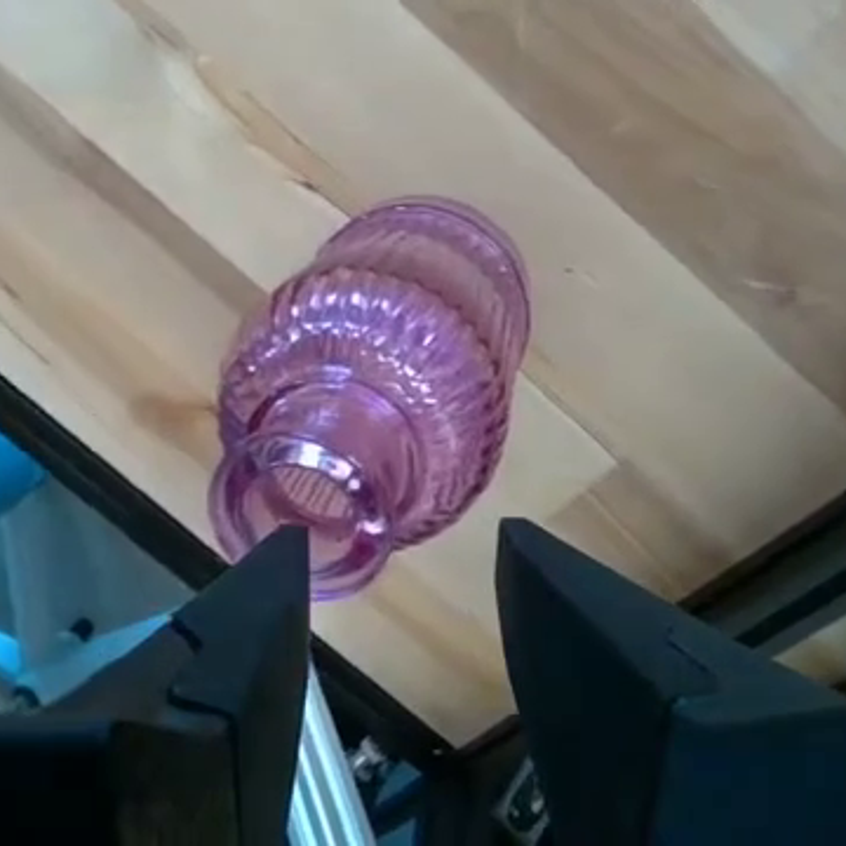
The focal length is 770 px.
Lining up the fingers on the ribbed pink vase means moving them 3 mm to the left and 18 mm up.
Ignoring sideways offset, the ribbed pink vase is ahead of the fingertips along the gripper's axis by 36 mm.
